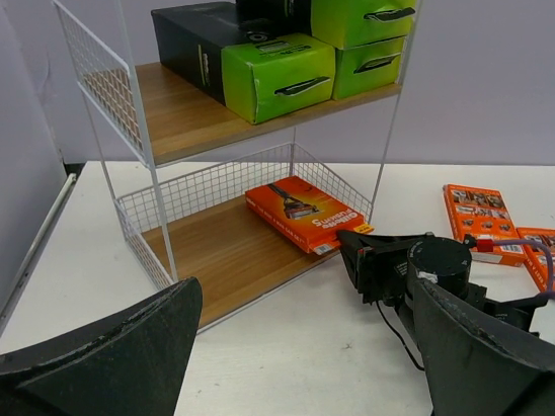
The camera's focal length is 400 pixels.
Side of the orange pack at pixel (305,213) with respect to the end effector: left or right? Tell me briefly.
Left, judging by the image.
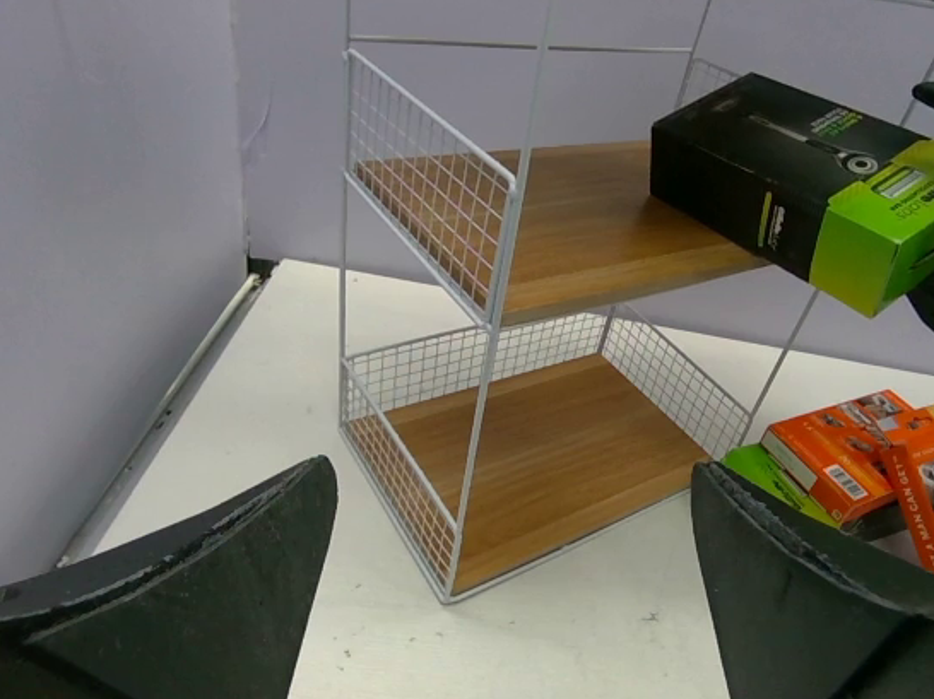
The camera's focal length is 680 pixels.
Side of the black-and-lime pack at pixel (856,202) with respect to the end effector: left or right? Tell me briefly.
Right, judging by the image.
